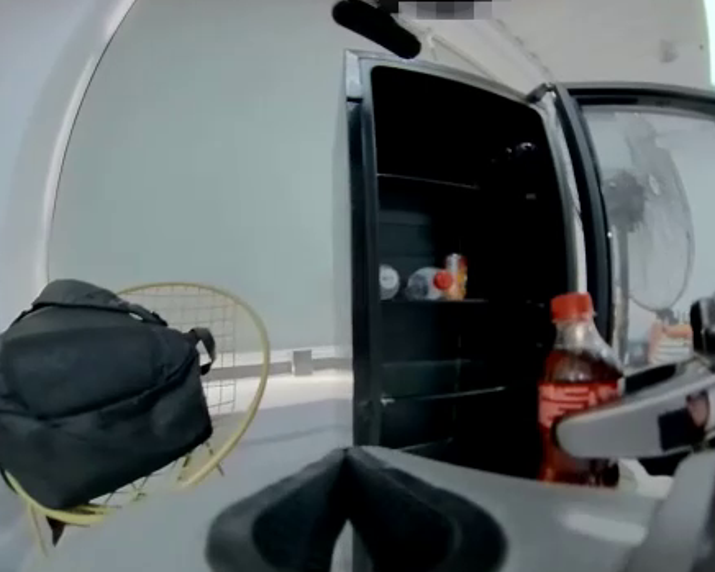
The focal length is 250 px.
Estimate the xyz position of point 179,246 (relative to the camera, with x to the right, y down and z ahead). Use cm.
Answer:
(-58.4, -14.9, 70.7)

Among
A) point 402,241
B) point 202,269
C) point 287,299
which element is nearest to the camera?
point 402,241

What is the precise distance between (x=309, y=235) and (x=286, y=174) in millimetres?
250

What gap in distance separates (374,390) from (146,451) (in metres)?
0.320

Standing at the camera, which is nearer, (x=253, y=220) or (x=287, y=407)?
(x=287, y=407)

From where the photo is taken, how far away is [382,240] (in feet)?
1.992

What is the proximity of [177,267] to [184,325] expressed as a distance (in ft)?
0.634

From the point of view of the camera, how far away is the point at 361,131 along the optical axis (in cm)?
29.9

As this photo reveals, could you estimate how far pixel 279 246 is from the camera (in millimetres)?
866

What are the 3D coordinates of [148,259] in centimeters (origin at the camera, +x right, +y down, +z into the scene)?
(-67.8, -11.0, 65.6)

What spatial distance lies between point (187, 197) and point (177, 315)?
1.327 feet

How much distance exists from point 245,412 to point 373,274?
56.0 cm

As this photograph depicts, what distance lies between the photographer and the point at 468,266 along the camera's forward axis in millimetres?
610

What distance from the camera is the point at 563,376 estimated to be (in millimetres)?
136

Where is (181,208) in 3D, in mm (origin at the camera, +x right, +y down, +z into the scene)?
(-585, -281, 714)

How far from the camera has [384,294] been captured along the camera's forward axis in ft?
1.313

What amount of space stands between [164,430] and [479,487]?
391mm

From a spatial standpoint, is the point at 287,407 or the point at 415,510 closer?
the point at 415,510

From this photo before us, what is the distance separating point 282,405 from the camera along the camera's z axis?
0.628 metres

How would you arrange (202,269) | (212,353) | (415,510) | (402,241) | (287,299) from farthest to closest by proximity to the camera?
(287,299) → (202,269) → (402,241) → (212,353) → (415,510)

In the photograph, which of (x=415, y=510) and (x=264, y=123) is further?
(x=264, y=123)

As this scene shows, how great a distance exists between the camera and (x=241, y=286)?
79.6cm

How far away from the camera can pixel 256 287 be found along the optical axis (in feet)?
2.688
